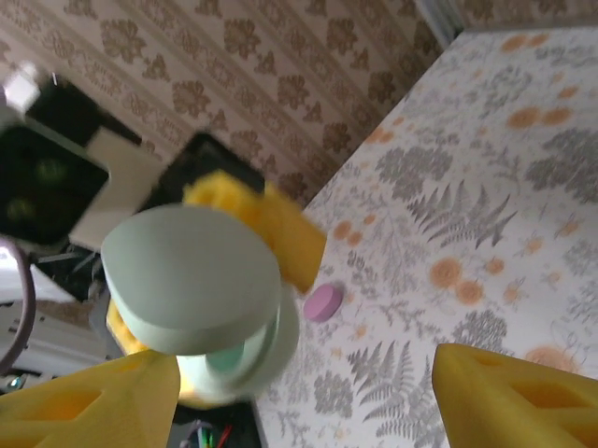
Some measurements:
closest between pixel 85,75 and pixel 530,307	pixel 530,307
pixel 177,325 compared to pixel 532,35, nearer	pixel 177,325
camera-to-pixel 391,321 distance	451 mm
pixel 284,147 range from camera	759 mm
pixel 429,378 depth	379 mm
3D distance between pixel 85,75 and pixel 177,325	674 mm
